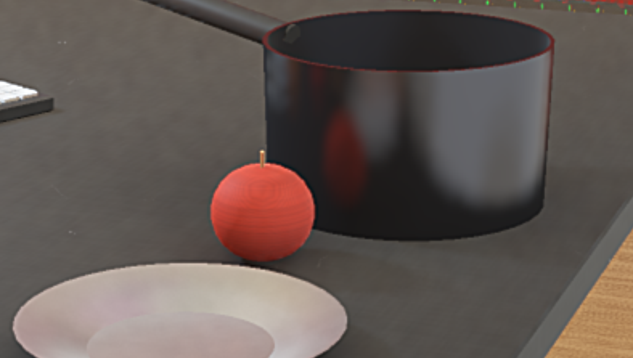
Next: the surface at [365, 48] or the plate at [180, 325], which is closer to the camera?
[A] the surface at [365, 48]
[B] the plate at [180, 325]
[B] the plate at [180, 325]

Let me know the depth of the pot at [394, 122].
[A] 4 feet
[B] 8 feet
[A] 4 feet

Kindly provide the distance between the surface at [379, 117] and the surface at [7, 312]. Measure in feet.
1 foot

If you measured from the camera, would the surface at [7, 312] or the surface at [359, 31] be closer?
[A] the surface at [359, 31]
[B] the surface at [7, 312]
[B] the surface at [7, 312]

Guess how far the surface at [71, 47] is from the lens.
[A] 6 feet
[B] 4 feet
[A] 6 feet

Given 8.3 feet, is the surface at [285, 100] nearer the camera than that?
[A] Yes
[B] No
[A] Yes

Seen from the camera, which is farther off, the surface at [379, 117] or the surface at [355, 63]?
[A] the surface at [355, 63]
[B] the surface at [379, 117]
[A] the surface at [355, 63]

